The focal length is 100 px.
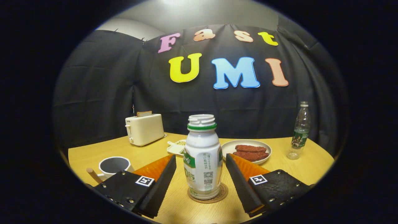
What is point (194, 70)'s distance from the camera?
2.687 ft

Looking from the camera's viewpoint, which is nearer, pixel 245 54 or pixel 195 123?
pixel 195 123

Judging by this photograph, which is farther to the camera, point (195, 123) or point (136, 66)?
point (136, 66)

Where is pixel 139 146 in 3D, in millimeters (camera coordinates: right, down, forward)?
(-336, 182, 448)

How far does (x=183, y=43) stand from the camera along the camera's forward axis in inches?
33.64

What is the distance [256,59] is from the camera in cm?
62.9

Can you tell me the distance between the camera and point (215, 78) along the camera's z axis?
0.763 meters

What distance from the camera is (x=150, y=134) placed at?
0.549 m

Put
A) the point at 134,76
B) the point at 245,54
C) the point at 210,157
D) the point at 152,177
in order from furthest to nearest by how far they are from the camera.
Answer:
the point at 134,76 → the point at 245,54 → the point at 210,157 → the point at 152,177

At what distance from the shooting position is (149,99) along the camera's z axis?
1.015 m

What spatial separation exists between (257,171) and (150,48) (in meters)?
1.712

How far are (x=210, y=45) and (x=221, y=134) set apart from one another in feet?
3.084

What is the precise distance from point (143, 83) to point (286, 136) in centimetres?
160.5

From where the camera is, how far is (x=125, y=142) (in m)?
0.482

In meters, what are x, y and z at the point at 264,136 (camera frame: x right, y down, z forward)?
(0.483, 0.185, 0.672)

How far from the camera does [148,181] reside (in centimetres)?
6.3

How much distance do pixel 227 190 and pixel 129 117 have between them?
0.606 meters

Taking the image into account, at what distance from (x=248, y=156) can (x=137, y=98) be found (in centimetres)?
128.5

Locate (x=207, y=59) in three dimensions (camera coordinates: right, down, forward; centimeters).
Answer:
(5.0, -56.9, 77.1)

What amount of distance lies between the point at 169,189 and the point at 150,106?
1.028 meters

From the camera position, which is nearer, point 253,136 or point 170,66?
point 253,136

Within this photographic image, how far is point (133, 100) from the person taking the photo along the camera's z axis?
108.9cm

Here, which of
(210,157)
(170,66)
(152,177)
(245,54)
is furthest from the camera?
(170,66)
